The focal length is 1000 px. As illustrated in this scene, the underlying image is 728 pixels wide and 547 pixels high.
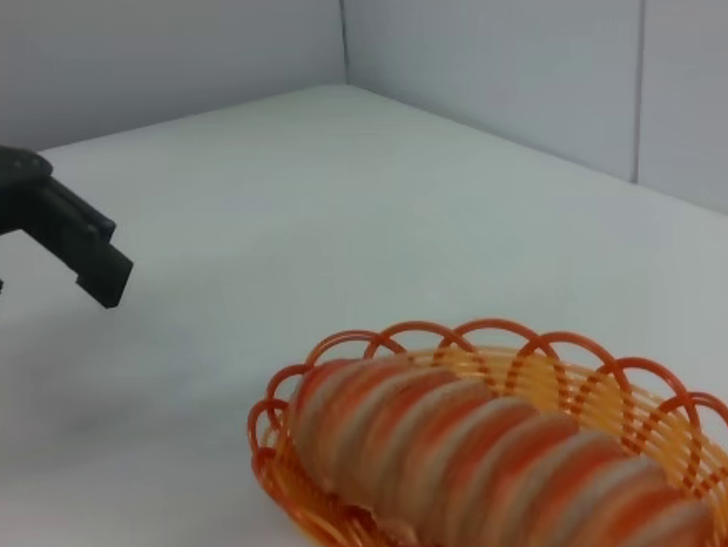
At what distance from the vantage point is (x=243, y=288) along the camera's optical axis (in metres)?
0.60

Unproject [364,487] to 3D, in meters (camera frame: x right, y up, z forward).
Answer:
(0.000, -0.075, 0.352)

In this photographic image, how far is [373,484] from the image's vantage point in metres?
0.35

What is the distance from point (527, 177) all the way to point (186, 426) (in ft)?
1.17

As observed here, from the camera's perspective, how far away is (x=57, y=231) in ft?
1.33

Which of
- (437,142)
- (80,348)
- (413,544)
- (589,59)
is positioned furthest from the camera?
(437,142)

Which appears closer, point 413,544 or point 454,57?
point 413,544

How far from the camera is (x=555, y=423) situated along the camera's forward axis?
34.1cm

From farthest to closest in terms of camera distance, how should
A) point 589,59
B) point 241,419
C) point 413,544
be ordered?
1. point 589,59
2. point 241,419
3. point 413,544

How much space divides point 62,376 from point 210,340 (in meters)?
0.08

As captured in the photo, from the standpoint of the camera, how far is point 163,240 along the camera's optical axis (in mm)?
683

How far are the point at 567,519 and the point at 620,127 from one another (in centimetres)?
42.8

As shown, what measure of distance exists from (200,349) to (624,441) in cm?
23.6

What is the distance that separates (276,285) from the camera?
1.957 feet

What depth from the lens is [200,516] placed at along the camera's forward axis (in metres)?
0.40

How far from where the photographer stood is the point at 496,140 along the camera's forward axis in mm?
808

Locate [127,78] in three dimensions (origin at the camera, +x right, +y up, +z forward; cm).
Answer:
(-22.2, 18.2, 94.1)

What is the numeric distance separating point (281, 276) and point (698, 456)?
0.993 feet

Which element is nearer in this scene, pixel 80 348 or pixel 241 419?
pixel 241 419

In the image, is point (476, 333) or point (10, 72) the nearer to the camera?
point (476, 333)

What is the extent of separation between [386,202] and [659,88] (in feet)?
0.63

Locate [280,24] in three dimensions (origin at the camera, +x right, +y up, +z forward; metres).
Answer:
(-0.083, 0.245, 0.992)

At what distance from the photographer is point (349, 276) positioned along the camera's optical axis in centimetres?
59.6
